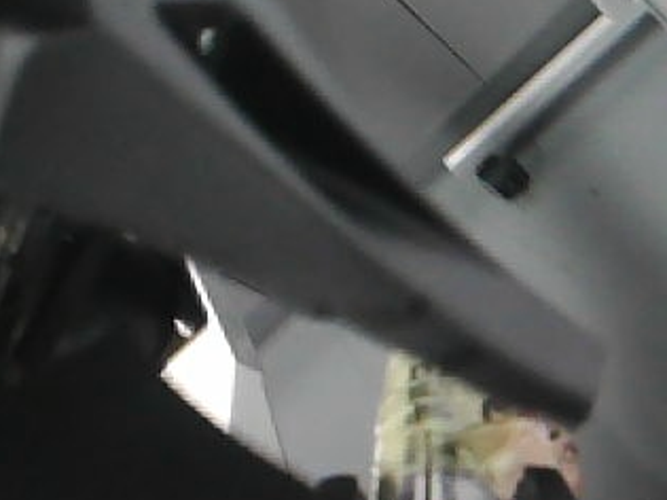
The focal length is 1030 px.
Between the spot at [244, 450] and the spot at [164, 179], the one more in the foreground is the spot at [164, 179].
From the viewpoint of this photo, the spot at [58, 96] is 12.4 cm away.
In this image, the depth of the spot at [157, 291] is roughly 18.7 cm.
The estimated depth of the spot at [3, 272] from the camera is 15.7 cm.
